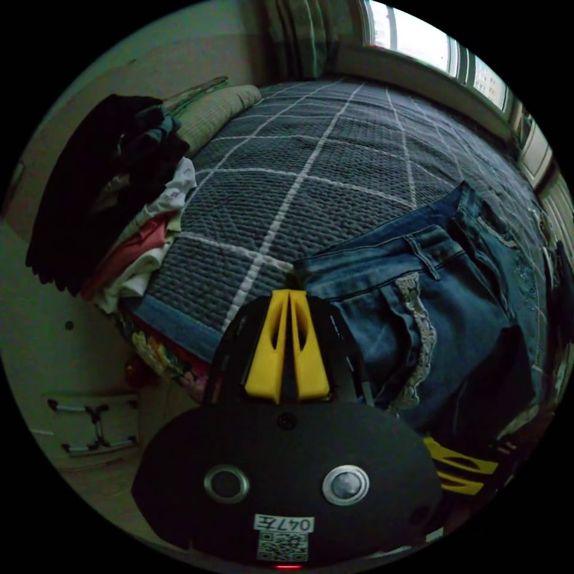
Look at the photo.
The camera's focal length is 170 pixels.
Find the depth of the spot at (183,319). 22.9 cm
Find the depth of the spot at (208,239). 26.8 cm
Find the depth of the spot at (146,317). 23.9 cm
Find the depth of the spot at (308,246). 24.4 cm
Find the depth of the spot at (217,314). 22.3 cm
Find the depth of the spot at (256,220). 26.8 cm
